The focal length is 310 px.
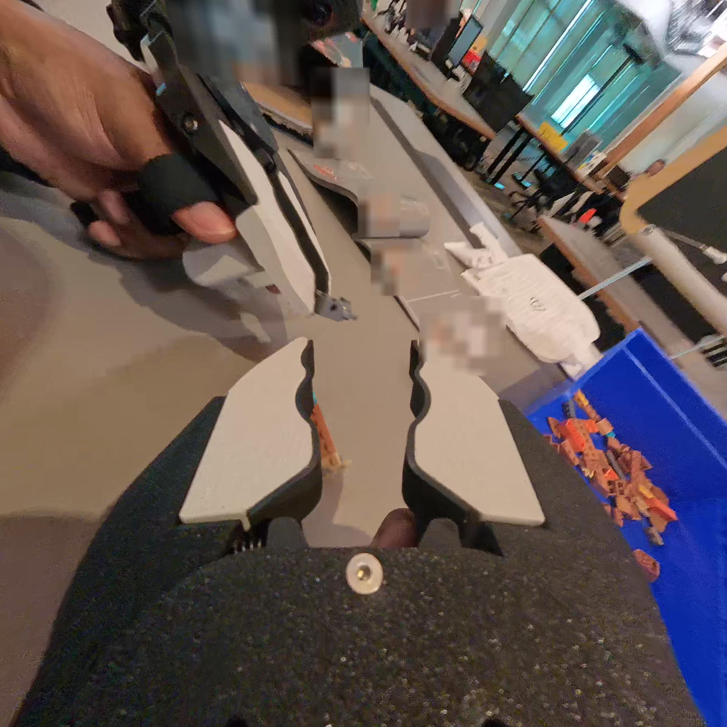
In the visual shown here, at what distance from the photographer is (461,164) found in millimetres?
2733

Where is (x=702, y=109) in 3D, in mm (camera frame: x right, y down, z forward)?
(5207, -3893, 4684)

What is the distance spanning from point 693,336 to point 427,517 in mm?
2715

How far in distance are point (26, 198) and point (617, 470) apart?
0.574 meters

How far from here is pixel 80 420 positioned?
0.148 metres

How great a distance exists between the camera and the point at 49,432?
0.461ft

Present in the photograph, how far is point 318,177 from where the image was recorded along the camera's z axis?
36.0cm

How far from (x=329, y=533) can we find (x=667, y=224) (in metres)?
0.601

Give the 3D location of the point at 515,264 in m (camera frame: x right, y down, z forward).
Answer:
(0.245, -0.159, 0.490)

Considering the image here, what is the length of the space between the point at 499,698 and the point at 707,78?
7473mm

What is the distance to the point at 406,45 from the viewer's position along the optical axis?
8.449 feet

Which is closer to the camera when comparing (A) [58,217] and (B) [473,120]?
(A) [58,217]

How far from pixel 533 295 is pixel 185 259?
0.467m

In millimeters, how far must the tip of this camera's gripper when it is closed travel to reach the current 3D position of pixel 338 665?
115

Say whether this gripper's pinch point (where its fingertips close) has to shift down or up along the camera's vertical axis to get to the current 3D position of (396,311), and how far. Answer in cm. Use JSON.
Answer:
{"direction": "up", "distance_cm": 4.5}

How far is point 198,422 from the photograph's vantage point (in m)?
0.083

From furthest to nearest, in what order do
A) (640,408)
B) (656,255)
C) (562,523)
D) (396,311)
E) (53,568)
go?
(656,255) > (640,408) > (396,311) > (53,568) > (562,523)

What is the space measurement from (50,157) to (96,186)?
1.8 cm

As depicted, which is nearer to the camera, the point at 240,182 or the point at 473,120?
the point at 240,182

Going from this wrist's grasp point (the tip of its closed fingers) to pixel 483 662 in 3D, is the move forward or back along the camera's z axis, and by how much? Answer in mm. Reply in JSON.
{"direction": "back", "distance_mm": 103}

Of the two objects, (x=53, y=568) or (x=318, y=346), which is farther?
(x=318, y=346)

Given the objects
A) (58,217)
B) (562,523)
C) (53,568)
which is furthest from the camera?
(58,217)

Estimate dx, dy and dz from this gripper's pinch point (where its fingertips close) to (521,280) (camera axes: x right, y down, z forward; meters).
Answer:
(0.249, -0.121, 0.334)

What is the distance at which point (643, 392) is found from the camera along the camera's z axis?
1.220ft

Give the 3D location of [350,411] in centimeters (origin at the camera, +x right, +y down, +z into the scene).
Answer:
(-0.9, 3.5, 22.8)

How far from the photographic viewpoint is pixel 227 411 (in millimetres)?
87

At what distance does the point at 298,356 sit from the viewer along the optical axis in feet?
0.364
